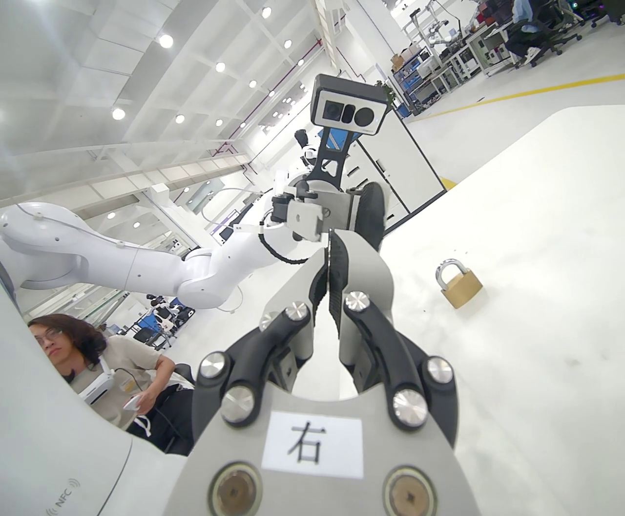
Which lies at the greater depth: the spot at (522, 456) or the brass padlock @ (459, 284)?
The brass padlock @ (459, 284)
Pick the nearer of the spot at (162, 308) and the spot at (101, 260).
The spot at (101, 260)
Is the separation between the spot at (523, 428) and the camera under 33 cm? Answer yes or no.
Yes
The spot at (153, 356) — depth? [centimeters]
115.1 cm
